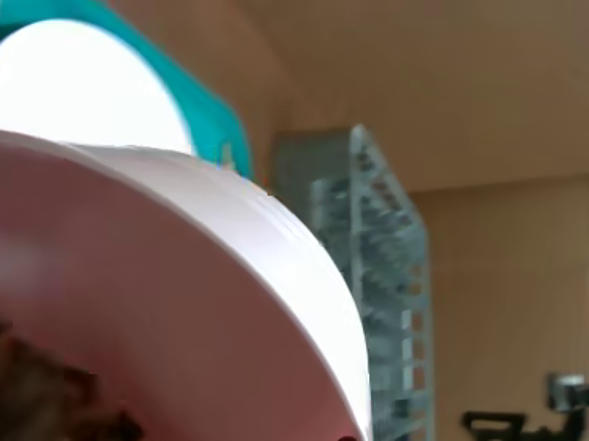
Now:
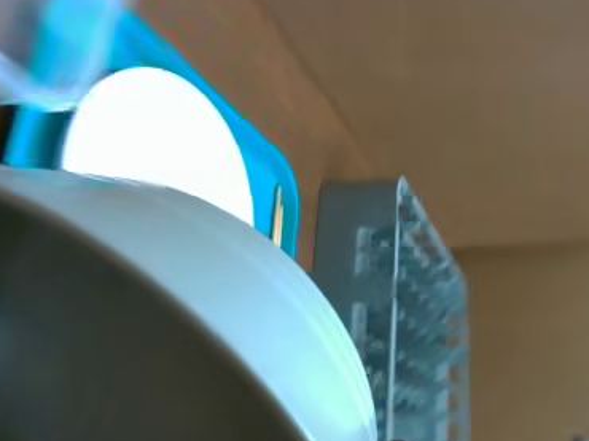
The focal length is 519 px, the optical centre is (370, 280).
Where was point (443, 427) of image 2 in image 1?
[409, 373]
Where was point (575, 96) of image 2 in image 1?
[532, 30]
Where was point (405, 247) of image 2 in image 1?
[362, 197]
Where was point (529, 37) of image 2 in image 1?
out of view
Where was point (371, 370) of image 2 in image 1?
hidden
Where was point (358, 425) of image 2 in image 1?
moved
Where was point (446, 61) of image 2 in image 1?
out of view
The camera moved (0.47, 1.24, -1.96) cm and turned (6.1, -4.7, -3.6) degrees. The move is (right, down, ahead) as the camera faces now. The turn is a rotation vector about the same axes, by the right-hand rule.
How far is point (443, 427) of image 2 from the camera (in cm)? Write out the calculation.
In image 1: (409, 373)
Lens distortion: small
With the camera's turn undone = (409, 373) rotated by (-6.1, 4.7, 3.6) degrees = (446, 436)
Shift in y = 436 − 427 = 9 px, too small to triangulate
Estimated depth ≈ 95.6 cm
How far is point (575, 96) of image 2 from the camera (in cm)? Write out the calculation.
In image 1: (532, 30)
Lens distortion: small
With the camera's turn undone = (532, 30) rotated by (-6.1, 4.7, 3.6) degrees = (585, 100)
Shift in x = 585 − 575 = 10 px
Pixels from centre = 585 − 370 = 215 px
Depth = (focal length × move right − pixels from centre × move ahead) ÷ shift = (519 × 0.47 − 215 × (-1.96)) ÷ 10 = (243.93 − (-421.4)) ÷ 10 = 665.33 ÷ 10 = 66.5 cm
